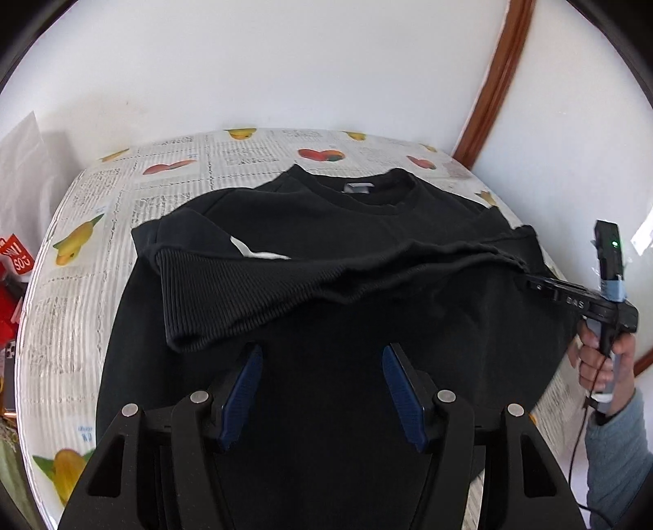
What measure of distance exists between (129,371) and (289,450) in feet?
0.31

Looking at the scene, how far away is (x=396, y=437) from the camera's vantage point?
12.3cm

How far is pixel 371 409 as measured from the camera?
13.2 cm

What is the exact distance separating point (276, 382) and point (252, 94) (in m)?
0.47

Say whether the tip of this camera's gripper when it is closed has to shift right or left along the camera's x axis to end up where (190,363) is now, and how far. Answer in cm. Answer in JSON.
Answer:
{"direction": "left", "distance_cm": 7.2}

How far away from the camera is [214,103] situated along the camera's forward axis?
1.085ft

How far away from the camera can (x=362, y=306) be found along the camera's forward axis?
0.551ft

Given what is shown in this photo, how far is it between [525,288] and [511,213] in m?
0.35

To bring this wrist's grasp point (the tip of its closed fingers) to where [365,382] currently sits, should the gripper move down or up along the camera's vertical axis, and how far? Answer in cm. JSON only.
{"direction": "down", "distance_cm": 2.5}

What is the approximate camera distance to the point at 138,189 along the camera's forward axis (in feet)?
0.80

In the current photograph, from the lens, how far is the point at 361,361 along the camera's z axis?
0.15m

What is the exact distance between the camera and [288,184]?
27.6cm

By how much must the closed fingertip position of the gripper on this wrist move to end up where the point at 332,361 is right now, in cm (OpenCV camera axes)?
(0.6, 1.2, 1.4)

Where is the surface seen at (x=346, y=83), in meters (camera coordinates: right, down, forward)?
(0.048, -0.409, 0.392)

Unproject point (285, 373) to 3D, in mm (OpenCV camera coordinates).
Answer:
(-21, 51, 134)

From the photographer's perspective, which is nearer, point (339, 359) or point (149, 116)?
point (339, 359)

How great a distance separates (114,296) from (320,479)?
0.21 metres

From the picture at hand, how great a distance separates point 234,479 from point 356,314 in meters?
0.13

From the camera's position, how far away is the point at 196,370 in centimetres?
11.8

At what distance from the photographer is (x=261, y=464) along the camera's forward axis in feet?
0.33

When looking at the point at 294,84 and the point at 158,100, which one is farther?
the point at 294,84

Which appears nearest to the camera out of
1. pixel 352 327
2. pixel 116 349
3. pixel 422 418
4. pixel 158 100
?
pixel 422 418

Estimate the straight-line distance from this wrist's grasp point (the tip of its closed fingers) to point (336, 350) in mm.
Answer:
21

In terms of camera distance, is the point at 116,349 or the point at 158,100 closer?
the point at 116,349

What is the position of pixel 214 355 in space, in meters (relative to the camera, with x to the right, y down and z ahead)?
(-0.061, 0.040, 0.127)

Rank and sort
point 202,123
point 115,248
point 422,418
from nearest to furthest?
1. point 422,418
2. point 115,248
3. point 202,123

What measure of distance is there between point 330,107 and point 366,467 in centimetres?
56.7
